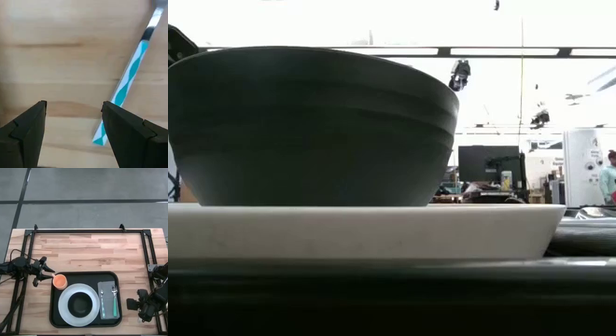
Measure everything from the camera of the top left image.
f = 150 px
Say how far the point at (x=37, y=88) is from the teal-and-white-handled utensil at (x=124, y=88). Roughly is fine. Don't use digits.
Three inches
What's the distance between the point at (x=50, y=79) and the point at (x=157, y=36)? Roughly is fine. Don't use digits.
Four inches
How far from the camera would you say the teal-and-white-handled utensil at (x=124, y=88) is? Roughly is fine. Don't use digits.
Six inches
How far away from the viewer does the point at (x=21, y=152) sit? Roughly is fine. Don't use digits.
Two inches
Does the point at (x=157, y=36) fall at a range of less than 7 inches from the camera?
Yep
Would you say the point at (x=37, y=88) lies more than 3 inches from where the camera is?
Yep
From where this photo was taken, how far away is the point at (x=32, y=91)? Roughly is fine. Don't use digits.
Six inches
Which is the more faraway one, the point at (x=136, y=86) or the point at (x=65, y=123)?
The point at (x=65, y=123)
